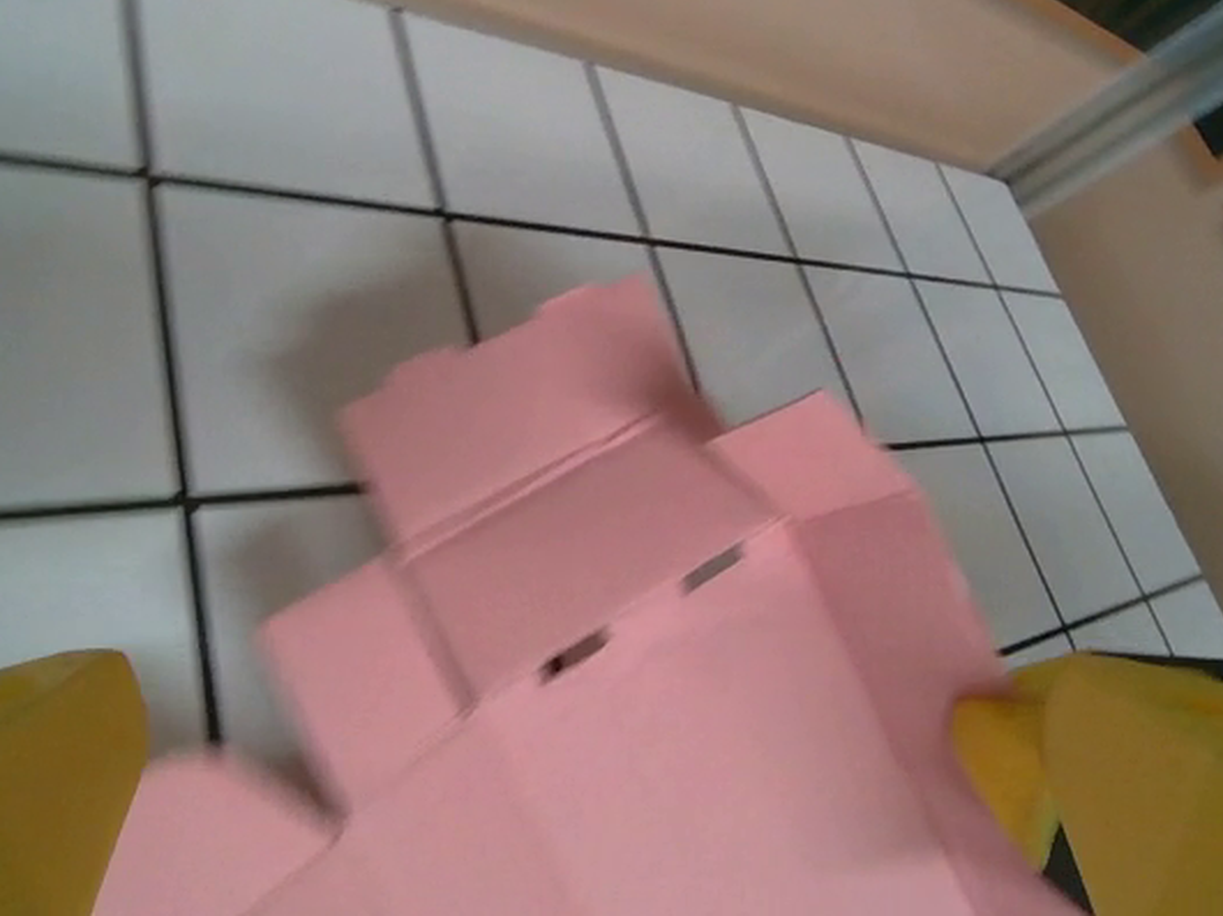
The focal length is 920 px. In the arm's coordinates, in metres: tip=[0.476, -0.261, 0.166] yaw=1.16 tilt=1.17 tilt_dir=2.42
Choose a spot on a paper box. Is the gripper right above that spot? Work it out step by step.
Paper box: pixel (631, 686)
Where the gripper would land: (207, 841)
Offset right in the image: about 0.099 m
Offset up in the image: about 0.044 m
Image right, in the arm's axes = (cos(yaw), sin(yaw)) = (cos(1.16), sin(1.16)) = (0.399, 0.917)
Image up, in the arm's axes = (-sin(yaw), cos(yaw)) = (-0.917, 0.399)
Move = offset right * image right + offset up * image up = 0.099 * (0.399, 0.917) + 0.044 * (-0.917, 0.399) = (-0.001, 0.108) m
Goal = tip + move = (0.476, -0.261) + (-0.001, 0.108) = (0.475, -0.153) m
Length of the move = sqrt((-0.001)^2 + 0.108^2) = 0.108 m
Lined up (within 0.02 m)? 0.108 >= 0.02, so no
